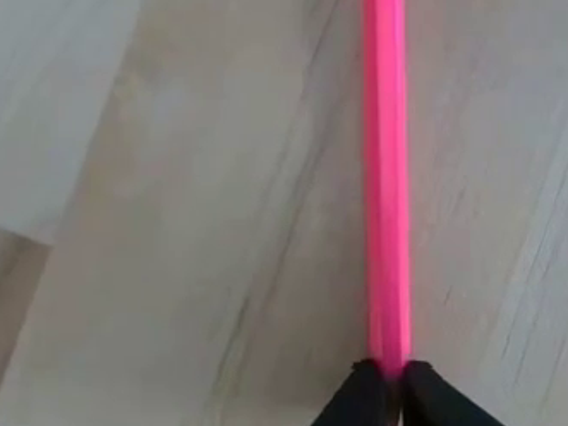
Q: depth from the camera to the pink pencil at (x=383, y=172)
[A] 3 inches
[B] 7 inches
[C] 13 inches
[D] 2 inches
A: A
